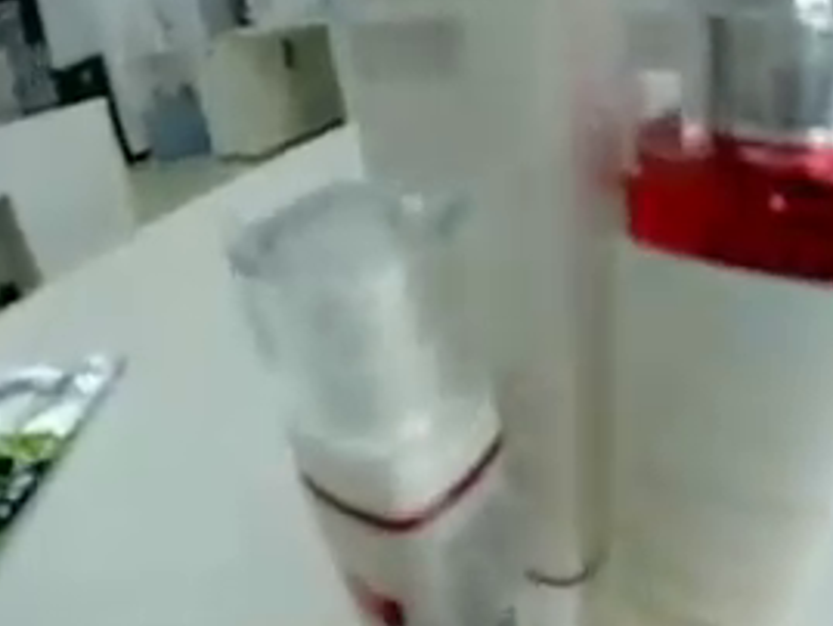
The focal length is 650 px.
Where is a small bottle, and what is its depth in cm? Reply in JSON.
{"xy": [394, 429], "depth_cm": 8.8}
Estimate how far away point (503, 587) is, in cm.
11.4
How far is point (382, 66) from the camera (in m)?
0.092
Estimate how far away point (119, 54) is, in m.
3.551
